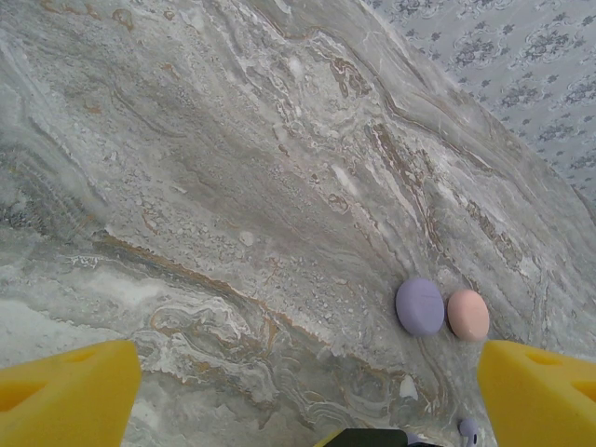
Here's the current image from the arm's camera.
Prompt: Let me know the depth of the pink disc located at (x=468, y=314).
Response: 337 millimetres.

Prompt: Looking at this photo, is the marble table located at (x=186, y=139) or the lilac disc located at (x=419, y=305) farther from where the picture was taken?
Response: The lilac disc.

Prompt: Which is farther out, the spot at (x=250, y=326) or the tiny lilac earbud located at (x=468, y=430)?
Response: The tiny lilac earbud located at (x=468, y=430).

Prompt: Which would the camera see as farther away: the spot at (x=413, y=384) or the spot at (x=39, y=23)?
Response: The spot at (x=413, y=384).

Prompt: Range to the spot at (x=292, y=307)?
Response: 253 millimetres.

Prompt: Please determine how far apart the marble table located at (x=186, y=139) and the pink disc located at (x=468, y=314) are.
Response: 286 millimetres.

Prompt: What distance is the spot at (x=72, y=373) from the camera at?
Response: 70 millimetres.

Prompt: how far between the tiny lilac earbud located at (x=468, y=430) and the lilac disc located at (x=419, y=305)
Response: 120 millimetres.

